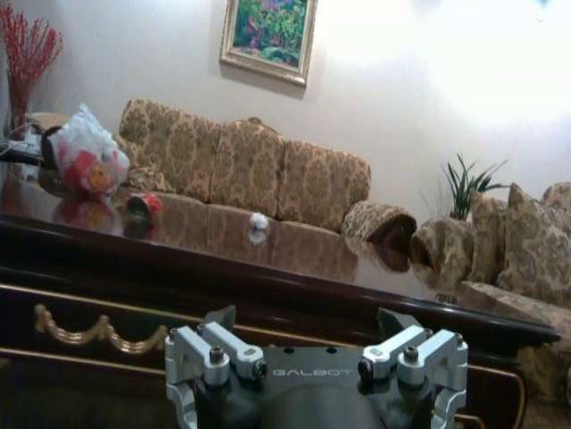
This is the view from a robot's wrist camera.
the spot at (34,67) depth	2.242 metres
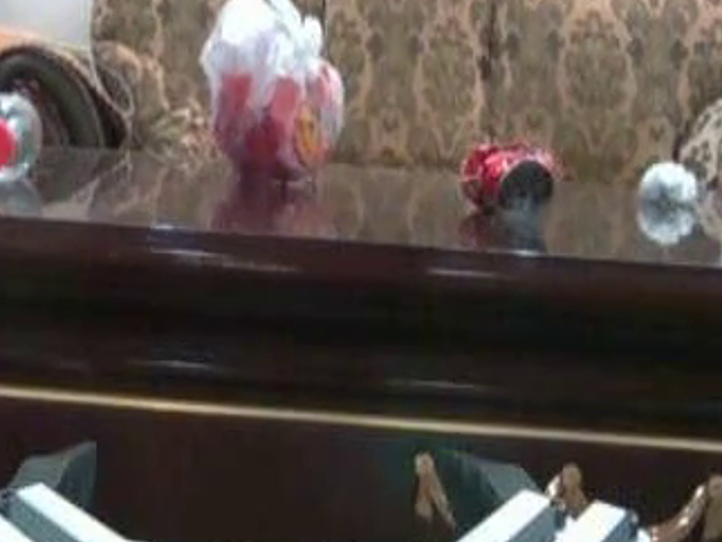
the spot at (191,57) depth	2.156 metres
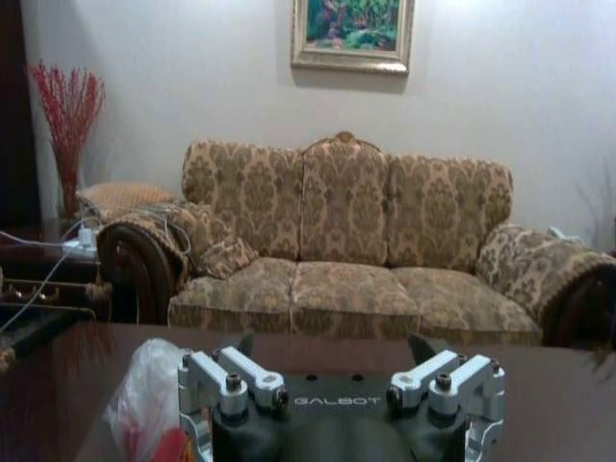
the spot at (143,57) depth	2.072 metres
